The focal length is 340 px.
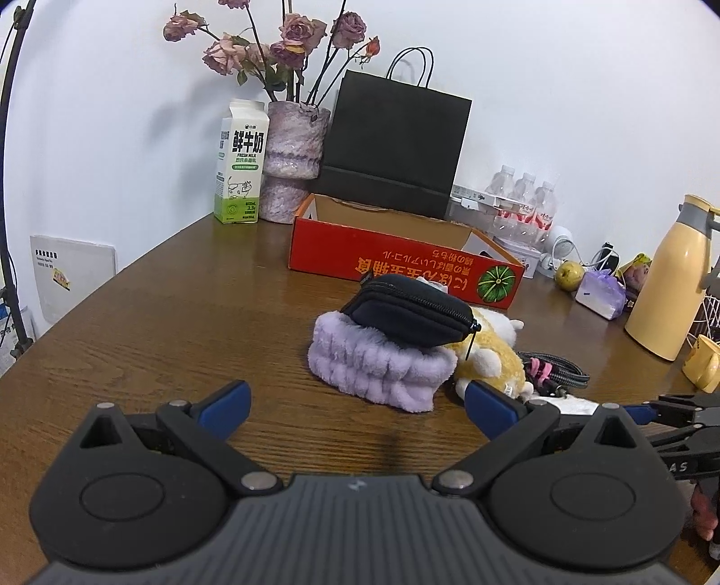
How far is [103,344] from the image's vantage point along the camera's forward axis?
22.0cm

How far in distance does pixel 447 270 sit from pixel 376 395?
0.839 feet

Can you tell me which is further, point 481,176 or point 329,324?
point 481,176

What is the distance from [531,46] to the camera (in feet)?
1.85

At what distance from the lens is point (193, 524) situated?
0.04m

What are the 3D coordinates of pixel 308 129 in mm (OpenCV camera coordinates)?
(-91, -315, 560)

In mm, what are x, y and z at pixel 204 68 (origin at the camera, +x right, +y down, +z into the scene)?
(-357, -537, 580)

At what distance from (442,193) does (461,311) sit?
49.4 centimetres

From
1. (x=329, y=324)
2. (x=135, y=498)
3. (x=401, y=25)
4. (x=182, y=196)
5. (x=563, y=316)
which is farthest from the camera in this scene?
(x=182, y=196)

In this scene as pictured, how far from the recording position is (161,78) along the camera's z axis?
0.58 m

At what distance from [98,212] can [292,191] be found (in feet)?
1.97

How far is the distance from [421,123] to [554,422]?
0.61m

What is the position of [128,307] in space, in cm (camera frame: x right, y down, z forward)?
(-22.5, 0.7, 27.5)

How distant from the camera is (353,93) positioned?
1.788 ft

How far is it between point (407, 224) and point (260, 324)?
1.362ft

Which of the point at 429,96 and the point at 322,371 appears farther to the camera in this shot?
the point at 429,96

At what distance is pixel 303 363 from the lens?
0.27 meters

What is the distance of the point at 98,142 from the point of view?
2.040 feet

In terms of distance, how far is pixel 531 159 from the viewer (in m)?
0.70

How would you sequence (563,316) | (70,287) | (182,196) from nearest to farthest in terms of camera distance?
(563,316)
(182,196)
(70,287)

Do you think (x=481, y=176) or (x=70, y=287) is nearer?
(x=481, y=176)

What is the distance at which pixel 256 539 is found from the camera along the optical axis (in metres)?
0.04

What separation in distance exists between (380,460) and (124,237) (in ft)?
2.92
